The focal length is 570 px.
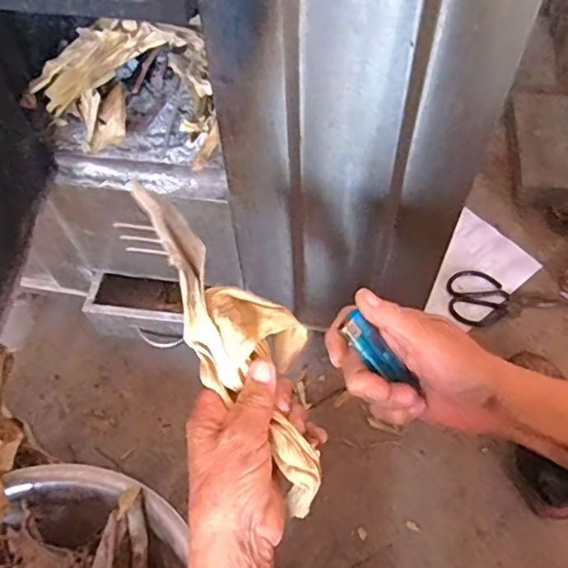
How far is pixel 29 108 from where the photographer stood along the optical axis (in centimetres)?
56.3

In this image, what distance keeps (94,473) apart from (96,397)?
0.190 meters

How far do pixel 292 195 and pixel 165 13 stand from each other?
0.215m

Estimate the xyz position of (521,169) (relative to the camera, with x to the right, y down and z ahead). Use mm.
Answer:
(420, -203, 1006)

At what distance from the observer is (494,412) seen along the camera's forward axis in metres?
0.358

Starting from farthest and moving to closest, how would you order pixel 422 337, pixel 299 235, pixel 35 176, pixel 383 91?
pixel 299 235 > pixel 35 176 > pixel 383 91 > pixel 422 337

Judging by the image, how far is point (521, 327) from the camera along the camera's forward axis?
0.891 m

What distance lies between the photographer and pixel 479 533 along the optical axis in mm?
741

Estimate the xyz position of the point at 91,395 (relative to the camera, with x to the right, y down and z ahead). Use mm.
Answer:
(-291, 169, 861)

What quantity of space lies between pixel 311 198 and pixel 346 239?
0.074 metres

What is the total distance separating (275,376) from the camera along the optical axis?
359 mm

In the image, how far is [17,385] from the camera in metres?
0.867

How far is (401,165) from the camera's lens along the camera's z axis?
0.495 metres

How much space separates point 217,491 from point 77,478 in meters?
0.440

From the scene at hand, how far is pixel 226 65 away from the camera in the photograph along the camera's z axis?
429 millimetres

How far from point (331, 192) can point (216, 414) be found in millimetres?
273

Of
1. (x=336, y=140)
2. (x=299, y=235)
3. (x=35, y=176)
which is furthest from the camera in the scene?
(x=299, y=235)

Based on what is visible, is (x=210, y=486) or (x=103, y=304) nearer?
(x=210, y=486)

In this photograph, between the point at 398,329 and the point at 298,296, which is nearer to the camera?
the point at 398,329

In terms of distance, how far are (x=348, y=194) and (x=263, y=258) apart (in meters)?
0.153

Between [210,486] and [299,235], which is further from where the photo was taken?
[299,235]

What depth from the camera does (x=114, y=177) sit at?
589mm

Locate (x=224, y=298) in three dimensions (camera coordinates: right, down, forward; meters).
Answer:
(-0.038, 0.009, 0.366)
